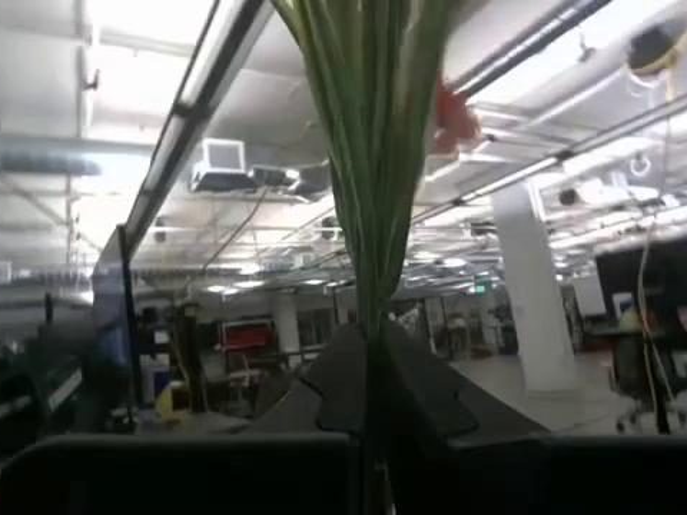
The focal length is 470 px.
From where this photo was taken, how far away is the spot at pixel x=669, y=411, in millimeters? 3191 mm
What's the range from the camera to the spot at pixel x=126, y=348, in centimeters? 109.5 cm
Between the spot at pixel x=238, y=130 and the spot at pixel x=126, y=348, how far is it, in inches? 124.4 in
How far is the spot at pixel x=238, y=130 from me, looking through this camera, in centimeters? 394.9 cm
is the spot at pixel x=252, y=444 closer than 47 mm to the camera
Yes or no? Yes
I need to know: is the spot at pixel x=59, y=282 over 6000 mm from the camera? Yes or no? No
